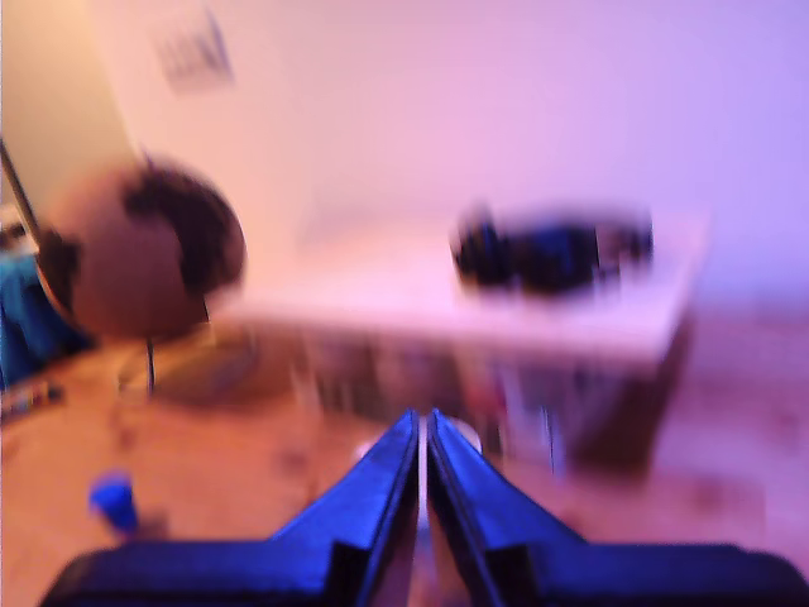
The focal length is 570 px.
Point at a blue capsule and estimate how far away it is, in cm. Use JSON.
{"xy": [114, 502], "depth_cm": 49.6}
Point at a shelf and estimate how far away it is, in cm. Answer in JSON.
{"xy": [494, 305], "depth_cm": 48.6}
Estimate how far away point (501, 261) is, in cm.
47.5
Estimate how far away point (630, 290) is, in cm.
47.2
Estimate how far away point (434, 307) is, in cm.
50.4
